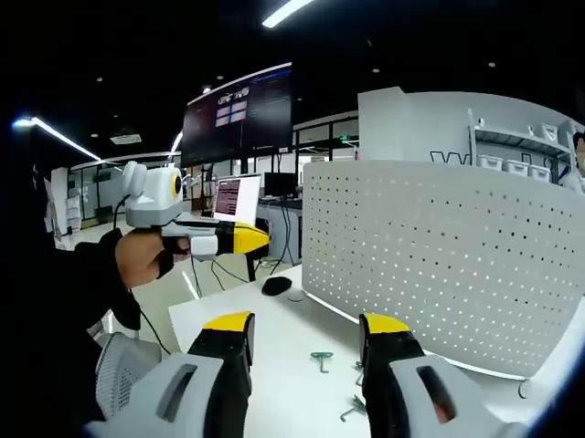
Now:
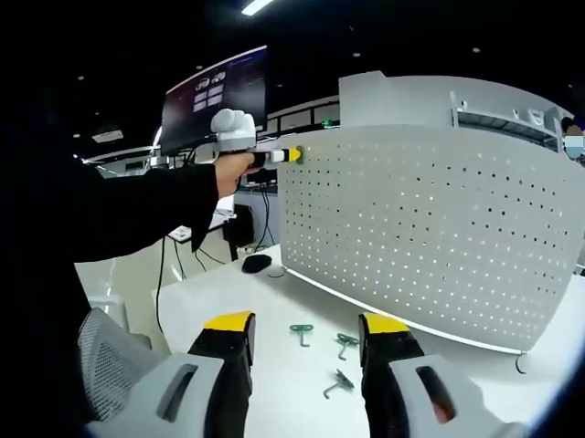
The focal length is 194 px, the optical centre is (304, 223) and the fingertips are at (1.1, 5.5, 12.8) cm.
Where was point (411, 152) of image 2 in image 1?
[427, 176]
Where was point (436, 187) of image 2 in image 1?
[449, 209]
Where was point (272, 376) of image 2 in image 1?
[288, 395]
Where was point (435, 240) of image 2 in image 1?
[446, 260]
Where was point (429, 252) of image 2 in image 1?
[440, 271]
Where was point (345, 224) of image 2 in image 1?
[361, 242]
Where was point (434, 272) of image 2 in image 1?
[444, 291]
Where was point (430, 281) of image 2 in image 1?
[440, 299]
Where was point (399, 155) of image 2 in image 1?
[415, 179]
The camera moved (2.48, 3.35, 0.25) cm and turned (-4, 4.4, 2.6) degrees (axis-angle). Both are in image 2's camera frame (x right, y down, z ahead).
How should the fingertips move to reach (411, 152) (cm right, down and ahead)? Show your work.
In image 1: (427, 176)
Lens distortion: too large to triangulate
Depth by eye ~ 25.8 cm
Right of the camera ~ 17.1 cm
Down from the camera ~ -11.3 cm
From the fingertips = (right, down, depth) - fingertips = (17.1, -11.3, 25.8) - (1.1, 5.5, 12.8) = (16.0, -16.8, 13.0) cm
Between the fingers? no
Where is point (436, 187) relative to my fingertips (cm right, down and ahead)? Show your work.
In image 1: (449, 209)
Lens distortion: too large to triangulate
Depth by eye ~ 24.3 cm
Right of the camera ~ 20.3 cm
Down from the camera ~ -5.6 cm
From the fingertips = (right, down, depth) - fingertips = (20.3, -5.6, 24.3) - (1.1, 5.5, 12.8) = (19.2, -11.1, 11.5) cm
Between the fingers? no
